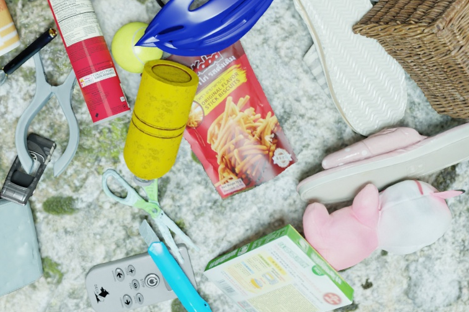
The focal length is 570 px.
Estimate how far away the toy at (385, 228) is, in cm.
77.2
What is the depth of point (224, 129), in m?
0.735
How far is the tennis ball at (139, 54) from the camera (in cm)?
72.5
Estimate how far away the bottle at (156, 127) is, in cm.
72.6
